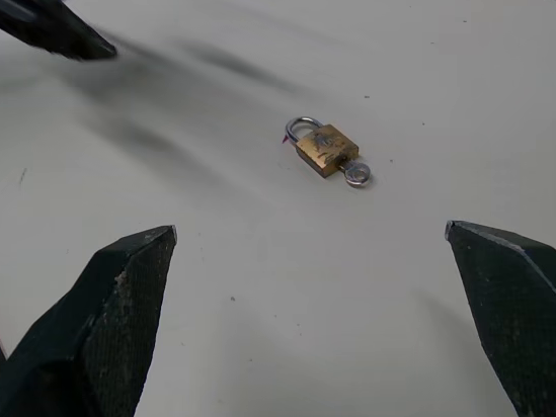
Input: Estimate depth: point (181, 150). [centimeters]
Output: 20.8 centimeters
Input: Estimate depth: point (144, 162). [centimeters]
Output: 20.5 centimeters
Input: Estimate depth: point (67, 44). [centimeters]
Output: 17.8 centimeters
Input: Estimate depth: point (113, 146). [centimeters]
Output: 21.5 centimeters
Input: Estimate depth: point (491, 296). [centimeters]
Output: 8.4 centimeters
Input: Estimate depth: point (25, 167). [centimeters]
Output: 21.1 centimeters
